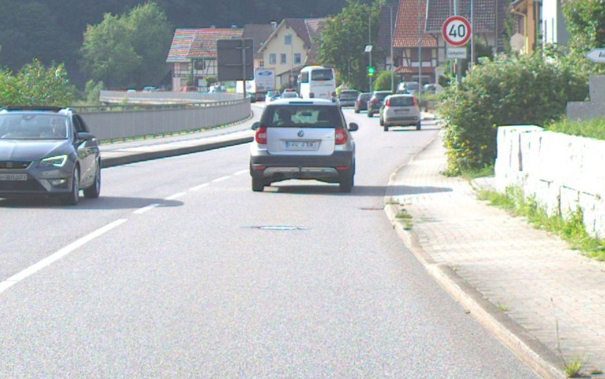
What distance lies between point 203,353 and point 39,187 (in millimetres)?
20670

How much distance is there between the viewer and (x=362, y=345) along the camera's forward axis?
15450 mm

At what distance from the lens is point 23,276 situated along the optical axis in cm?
2050

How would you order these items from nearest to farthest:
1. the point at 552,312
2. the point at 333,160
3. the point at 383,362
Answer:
the point at 383,362
the point at 552,312
the point at 333,160

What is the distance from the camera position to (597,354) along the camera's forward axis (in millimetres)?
13877

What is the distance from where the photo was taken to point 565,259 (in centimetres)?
2257

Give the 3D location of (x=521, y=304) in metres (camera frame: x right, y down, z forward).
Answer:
(1.59, 0.83, 17.28)

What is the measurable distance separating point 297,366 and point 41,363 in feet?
4.98

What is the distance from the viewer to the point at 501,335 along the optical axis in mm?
16068

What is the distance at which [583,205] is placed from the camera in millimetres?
26672

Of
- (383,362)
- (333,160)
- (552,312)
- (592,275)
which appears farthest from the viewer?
(333,160)

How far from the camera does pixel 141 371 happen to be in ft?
45.1

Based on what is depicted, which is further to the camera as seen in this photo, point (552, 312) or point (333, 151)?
point (333, 151)

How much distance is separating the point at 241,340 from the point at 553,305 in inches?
111

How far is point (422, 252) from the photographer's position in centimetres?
2507

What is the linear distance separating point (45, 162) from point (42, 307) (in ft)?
58.2

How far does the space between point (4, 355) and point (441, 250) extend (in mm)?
11237

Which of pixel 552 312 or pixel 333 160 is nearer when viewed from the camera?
pixel 552 312

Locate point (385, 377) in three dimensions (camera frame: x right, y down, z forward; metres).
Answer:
(0.48, 1.07, 13.59)

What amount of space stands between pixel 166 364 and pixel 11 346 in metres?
1.25

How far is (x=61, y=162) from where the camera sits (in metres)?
35.3

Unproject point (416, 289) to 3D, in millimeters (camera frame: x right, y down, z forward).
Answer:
(959, 837, 20094)
